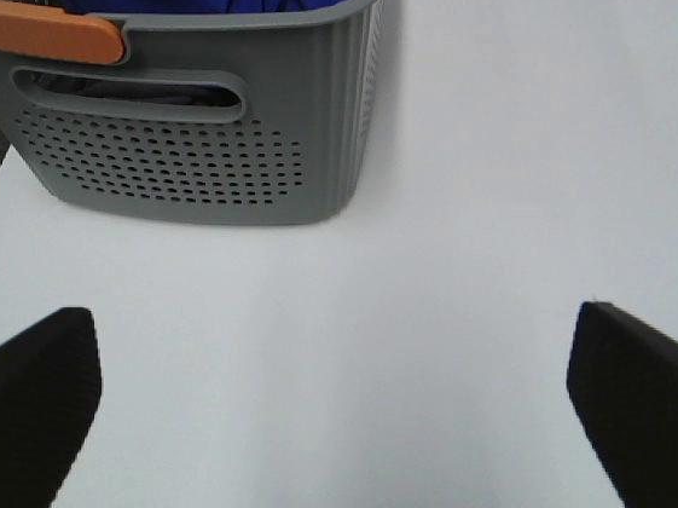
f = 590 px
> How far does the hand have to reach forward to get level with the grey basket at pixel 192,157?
About 0.236 m along the axis.
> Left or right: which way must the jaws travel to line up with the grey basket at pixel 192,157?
It's left for the grey basket at pixel 192,157.
